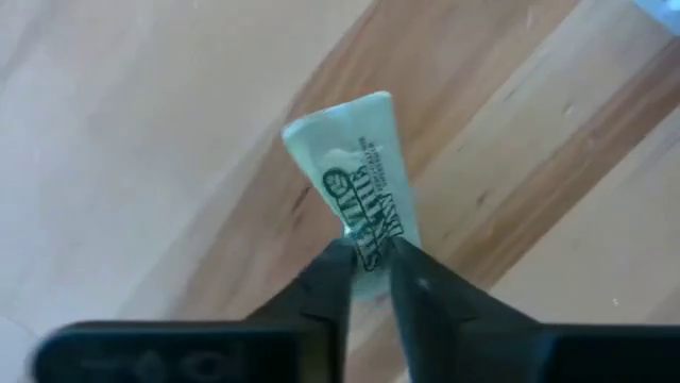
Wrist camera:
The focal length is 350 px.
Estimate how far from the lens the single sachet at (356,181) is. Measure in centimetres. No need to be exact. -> 10 centimetres
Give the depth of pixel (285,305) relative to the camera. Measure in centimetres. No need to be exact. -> 6 centimetres
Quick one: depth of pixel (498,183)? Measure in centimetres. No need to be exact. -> 10 centimetres
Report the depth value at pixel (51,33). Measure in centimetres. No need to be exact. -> 9 centimetres
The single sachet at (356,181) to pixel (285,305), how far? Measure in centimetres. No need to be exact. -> 4 centimetres
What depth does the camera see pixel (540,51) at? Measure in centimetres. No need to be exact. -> 10 centimetres
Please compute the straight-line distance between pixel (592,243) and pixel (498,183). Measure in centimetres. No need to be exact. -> 4 centimetres
